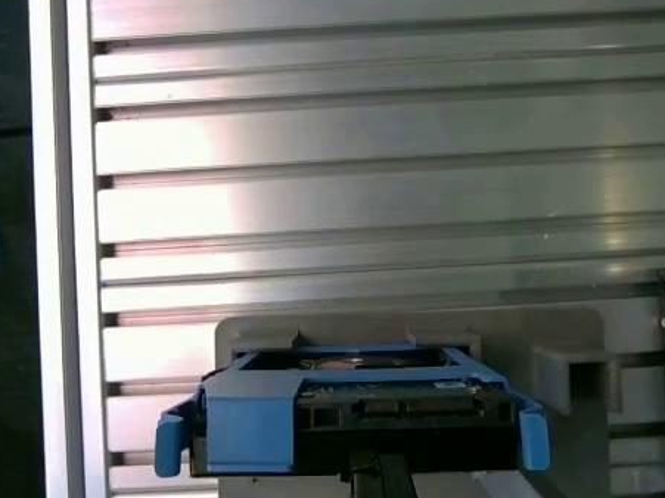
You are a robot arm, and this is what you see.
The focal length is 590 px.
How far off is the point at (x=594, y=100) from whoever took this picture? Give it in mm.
Maybe 333 millimetres.
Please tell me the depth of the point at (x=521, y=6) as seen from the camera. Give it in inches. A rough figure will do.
The point at (x=521, y=6) sits about 13 inches away.
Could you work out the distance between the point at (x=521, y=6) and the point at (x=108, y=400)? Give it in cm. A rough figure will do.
They're about 33 centimetres apart.
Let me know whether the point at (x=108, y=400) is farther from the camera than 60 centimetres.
no
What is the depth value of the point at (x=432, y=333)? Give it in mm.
315 millimetres from the camera.
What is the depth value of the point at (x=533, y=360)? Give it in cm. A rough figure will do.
It's roughly 32 centimetres from the lens.
